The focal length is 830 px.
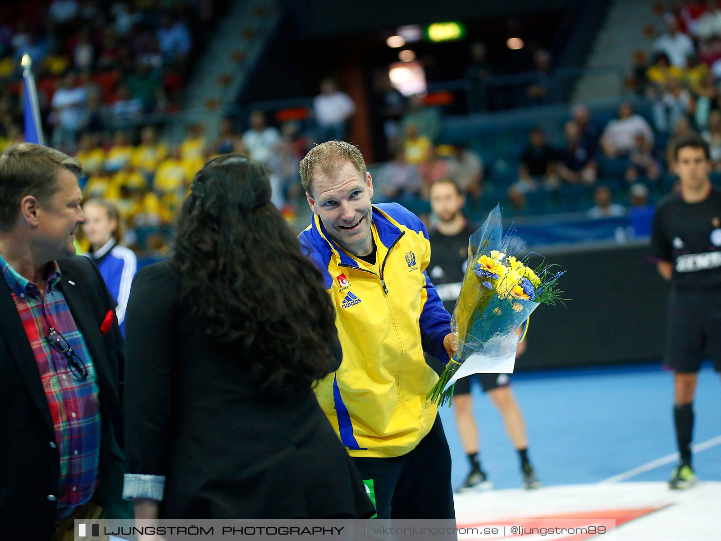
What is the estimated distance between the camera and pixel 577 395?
884 centimetres

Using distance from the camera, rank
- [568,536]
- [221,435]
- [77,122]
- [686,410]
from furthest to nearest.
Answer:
[77,122], [686,410], [568,536], [221,435]

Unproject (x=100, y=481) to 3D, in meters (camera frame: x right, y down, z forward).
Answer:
(-0.85, 0.69, 2.70)

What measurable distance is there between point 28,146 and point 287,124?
1246 centimetres

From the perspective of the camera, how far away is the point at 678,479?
17.8ft

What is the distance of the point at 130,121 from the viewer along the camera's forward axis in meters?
16.4

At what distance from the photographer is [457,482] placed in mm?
6214

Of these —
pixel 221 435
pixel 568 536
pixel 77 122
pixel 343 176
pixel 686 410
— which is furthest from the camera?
pixel 77 122

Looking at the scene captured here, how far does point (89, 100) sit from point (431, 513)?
15.9 m

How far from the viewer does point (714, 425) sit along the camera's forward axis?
7.09 meters

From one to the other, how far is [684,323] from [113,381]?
4.24 meters

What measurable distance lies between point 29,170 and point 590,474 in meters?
4.80

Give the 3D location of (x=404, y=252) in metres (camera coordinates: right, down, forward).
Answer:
(0.17, -0.07, 3.12)

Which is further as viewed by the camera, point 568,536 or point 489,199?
point 489,199

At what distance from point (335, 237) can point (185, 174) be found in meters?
12.2

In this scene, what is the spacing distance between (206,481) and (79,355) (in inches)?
31.9

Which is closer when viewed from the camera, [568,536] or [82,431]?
[82,431]

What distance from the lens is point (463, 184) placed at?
1286 centimetres

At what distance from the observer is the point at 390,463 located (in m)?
2.99

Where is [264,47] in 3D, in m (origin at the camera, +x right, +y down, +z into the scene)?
(-2.10, -4.86, 18.09)

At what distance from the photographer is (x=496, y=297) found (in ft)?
9.66

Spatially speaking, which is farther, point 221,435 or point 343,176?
point 343,176

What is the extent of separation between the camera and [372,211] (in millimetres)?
3234
